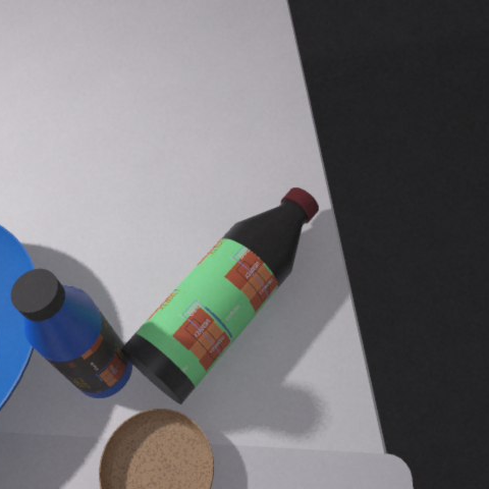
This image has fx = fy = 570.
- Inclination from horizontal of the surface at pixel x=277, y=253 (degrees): 45°
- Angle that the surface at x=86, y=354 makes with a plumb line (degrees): 0°
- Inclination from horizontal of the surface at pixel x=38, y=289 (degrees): 0°
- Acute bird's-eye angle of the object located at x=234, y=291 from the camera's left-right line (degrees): 52°
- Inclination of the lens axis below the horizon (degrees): 58°
